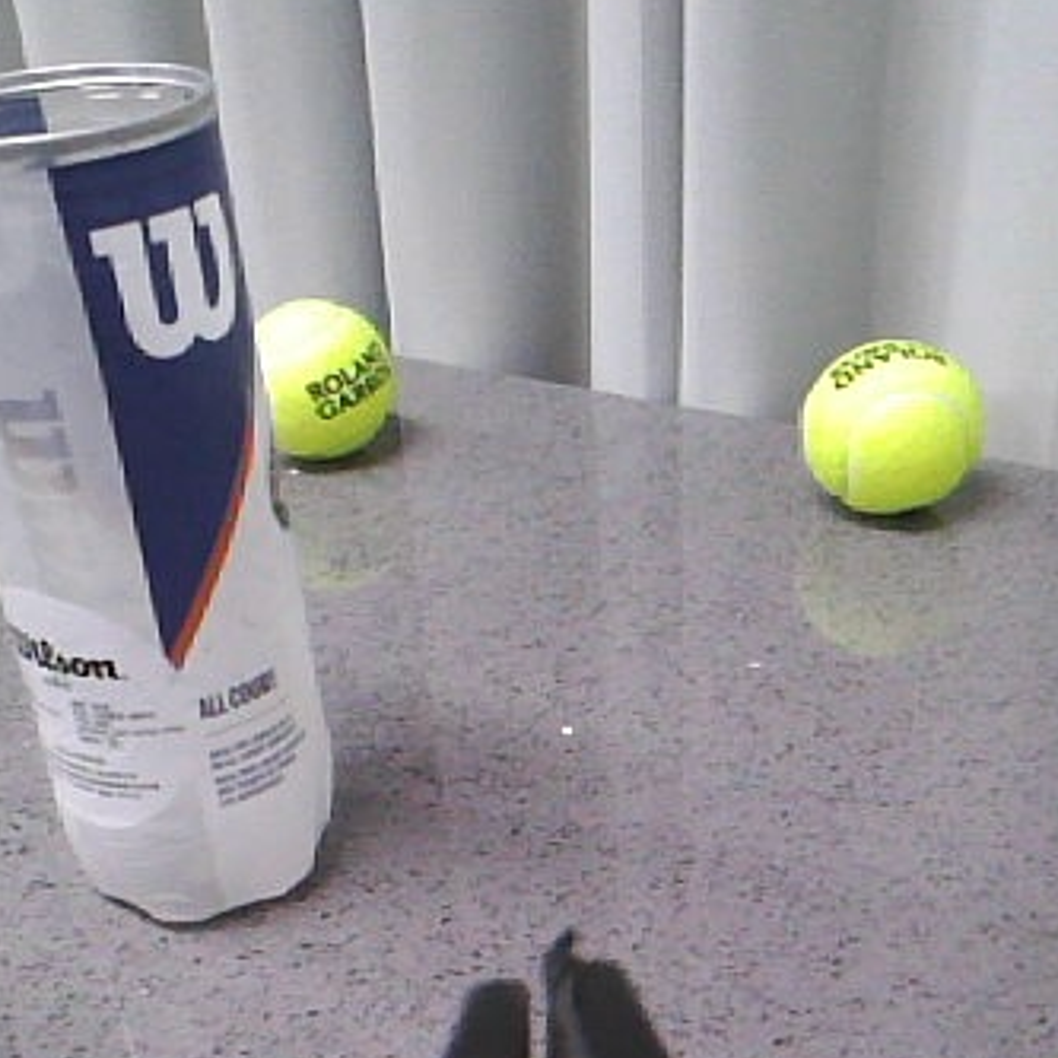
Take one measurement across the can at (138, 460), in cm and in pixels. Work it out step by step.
Physical size ~ 21.3 cm
Endpoints: (25, 70), (265, 897)
Apparent size = sqrt((265 - 25)**2 + (897 - 70)**2) = 861 px
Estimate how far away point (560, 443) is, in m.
0.695
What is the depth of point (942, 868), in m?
0.435
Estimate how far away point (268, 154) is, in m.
0.803
